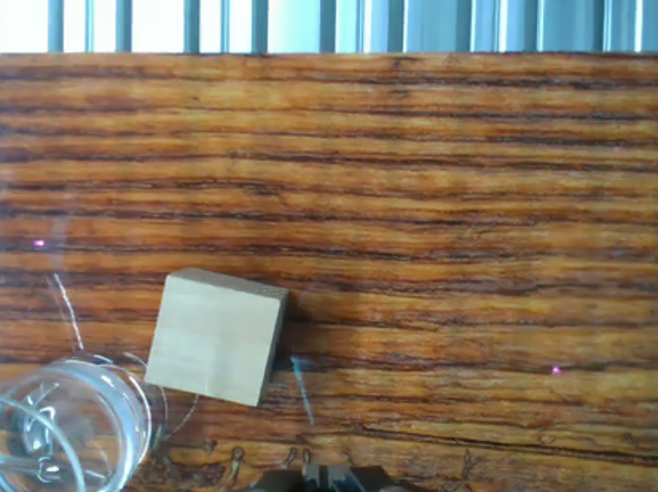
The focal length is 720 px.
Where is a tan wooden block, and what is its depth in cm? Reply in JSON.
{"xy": [222, 309], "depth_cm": 36.4}
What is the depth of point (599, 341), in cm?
41.8
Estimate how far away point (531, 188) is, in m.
0.417
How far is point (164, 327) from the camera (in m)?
0.365
